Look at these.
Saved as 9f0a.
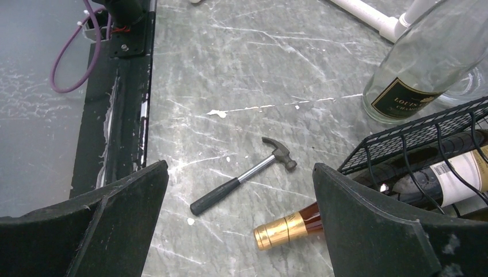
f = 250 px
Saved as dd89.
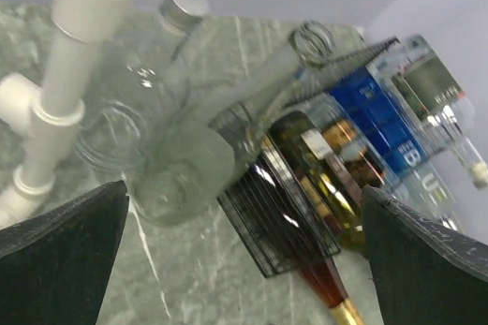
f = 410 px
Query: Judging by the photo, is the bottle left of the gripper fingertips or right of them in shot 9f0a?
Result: right
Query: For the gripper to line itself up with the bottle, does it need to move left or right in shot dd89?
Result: left
